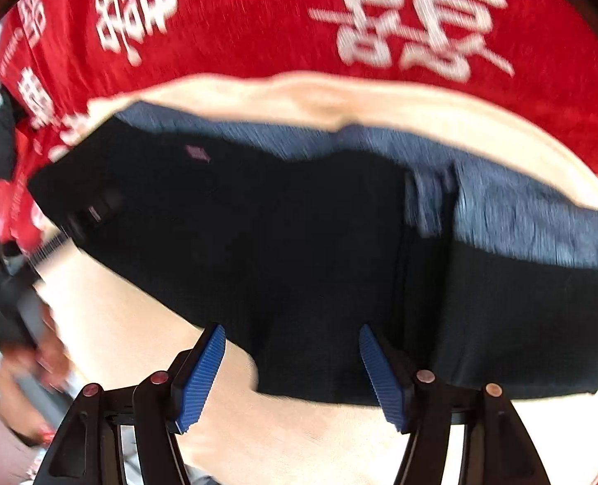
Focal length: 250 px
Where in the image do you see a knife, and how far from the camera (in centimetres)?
I can't spot any knife.
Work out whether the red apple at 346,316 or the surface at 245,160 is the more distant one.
This image doesn't seem to have a red apple in it.
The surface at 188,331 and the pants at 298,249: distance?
I'd say 13.1 cm.
